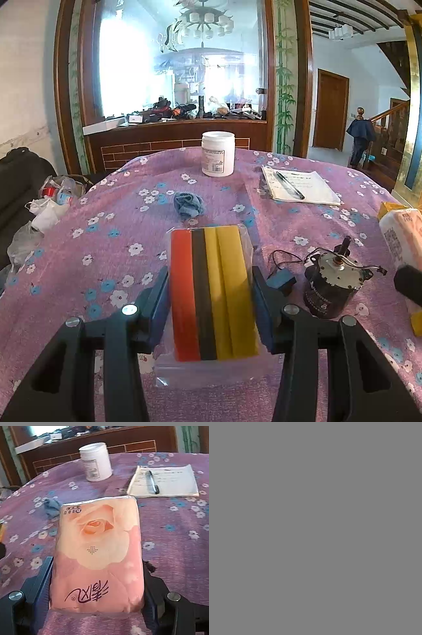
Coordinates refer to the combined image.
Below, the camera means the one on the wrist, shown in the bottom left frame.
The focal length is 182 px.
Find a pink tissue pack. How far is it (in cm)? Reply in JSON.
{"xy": [97, 555], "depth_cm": 9.8}
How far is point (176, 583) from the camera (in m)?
0.20
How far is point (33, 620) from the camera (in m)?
0.07
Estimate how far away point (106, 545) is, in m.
0.10
